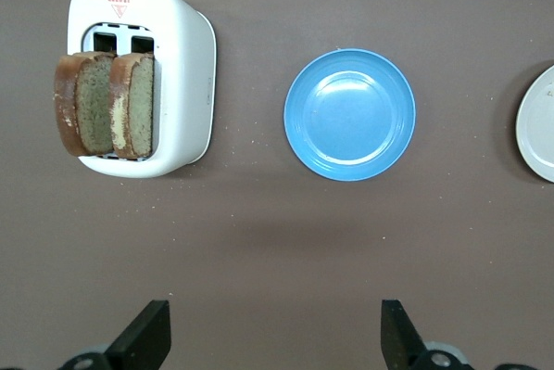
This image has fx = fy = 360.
<question>How do I get my jaws over to the bread slice @ [81, 80]? Need all three directions. Reply in plain English.</question>
<answer>Estimate: 196 mm to the left, 133 mm up and 183 mm forward.</answer>
<question>Looking at the image, is the blue plate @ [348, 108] situated on the gripper's left or right? Tell me briefly.</question>
<answer>Right!</answer>
<question>How much more forward travel do the fingers need to be level with the blue plate? Tell me briefly.</question>
<answer>Estimated 404 mm.</answer>
<question>In the wrist-mounted camera's picture, how far above or below the tool's aim does the blue plate appear? Tell me briefly.</question>
<answer>I'd say 126 mm up.</answer>
